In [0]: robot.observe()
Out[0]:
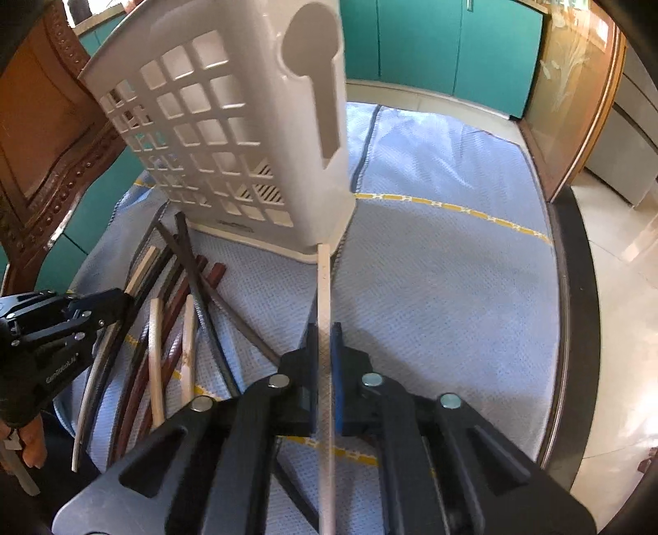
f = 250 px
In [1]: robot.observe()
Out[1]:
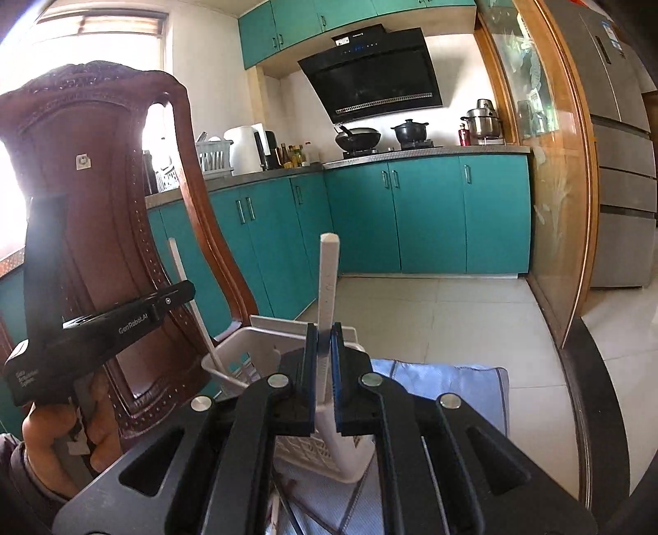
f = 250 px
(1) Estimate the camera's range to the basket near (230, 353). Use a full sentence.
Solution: Along the camera's viewing axis, the basket near (230, 353) is 9.5 in out.
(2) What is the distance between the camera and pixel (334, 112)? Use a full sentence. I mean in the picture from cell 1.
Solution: The camera's distance to pixel (334, 112) comes out to 67.7 in.
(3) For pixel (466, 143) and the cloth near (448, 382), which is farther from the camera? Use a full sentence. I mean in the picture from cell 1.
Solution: Of pixel (466, 143) and the cloth near (448, 382), the more distant from the viewpoint is pixel (466, 143).
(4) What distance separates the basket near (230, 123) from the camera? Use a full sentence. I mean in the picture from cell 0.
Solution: Measured from the camera, the basket near (230, 123) is 3.2 in away.
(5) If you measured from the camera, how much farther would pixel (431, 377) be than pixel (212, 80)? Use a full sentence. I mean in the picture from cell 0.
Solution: The depth offset of pixel (431, 377) relative to pixel (212, 80) is 1.9 in.
